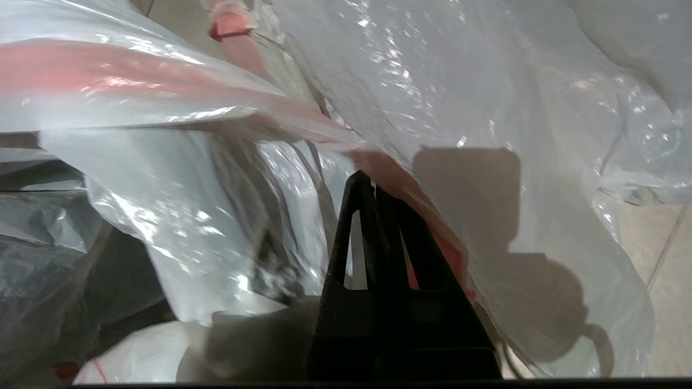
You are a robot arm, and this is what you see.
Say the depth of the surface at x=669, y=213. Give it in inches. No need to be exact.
10 in
